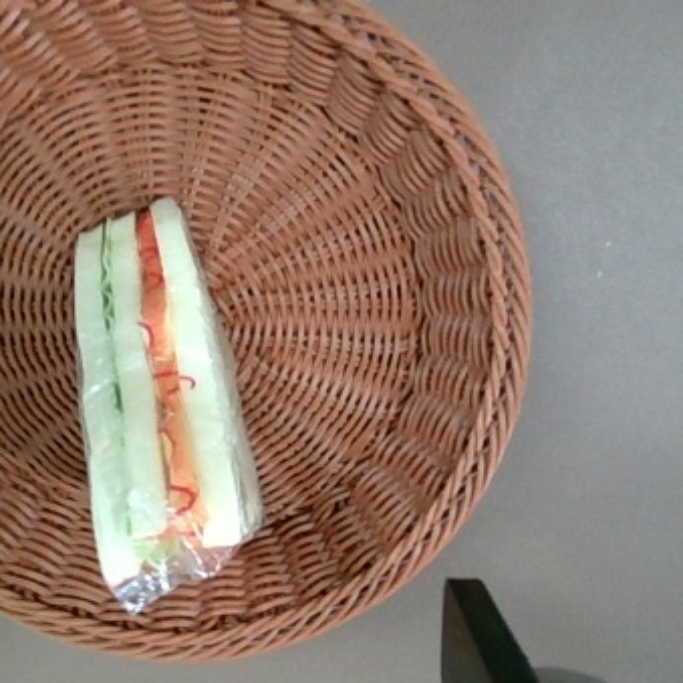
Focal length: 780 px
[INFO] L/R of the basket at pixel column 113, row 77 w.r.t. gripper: left
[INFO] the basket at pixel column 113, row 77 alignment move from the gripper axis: left by 0.056 m; up by 0.134 m
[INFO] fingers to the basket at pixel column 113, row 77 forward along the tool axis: 0.192 m
